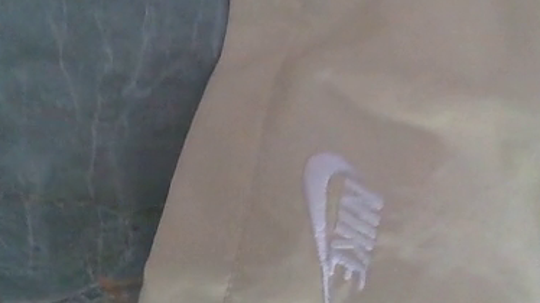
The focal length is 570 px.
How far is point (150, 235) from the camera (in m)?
0.158
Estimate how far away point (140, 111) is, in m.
0.154
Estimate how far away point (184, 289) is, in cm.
13.9
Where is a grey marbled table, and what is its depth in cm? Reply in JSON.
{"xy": [16, 49], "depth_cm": 14.5}
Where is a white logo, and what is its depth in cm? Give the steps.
Position in the image: (341, 230)
Edge pixels: (336, 154), (359, 289)
Apparent span = sqrt((359 - 336)^2 + (289 - 154)^2) = 137 px
Real span ≈ 3.9 cm
Depth = focal length * real span / apparent span = 570 * 3.9 / 137 = 16.2 cm
